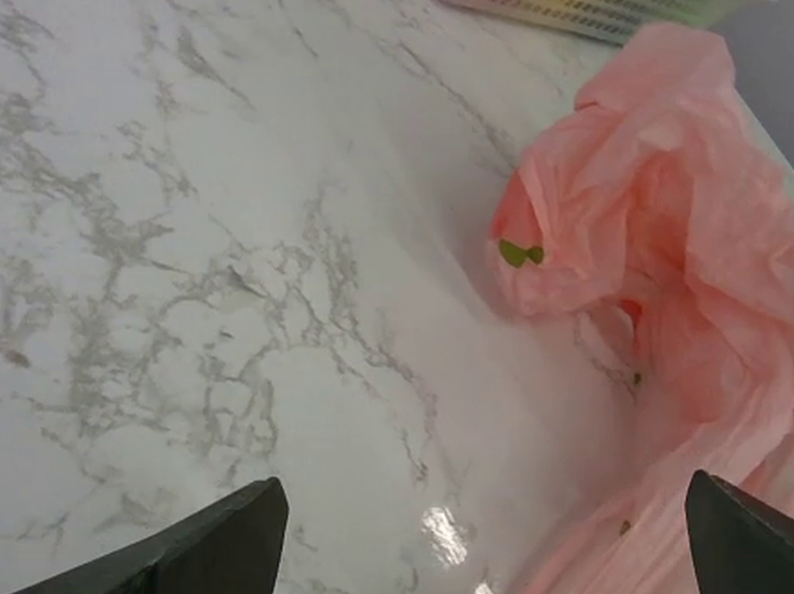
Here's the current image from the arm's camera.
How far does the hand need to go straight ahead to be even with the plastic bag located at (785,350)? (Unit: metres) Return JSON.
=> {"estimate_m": 0.130}
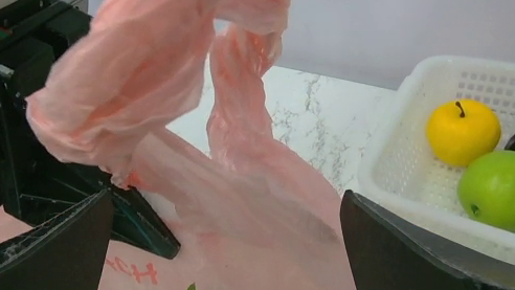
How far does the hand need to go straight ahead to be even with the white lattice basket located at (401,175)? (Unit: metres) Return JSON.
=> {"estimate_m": 0.195}
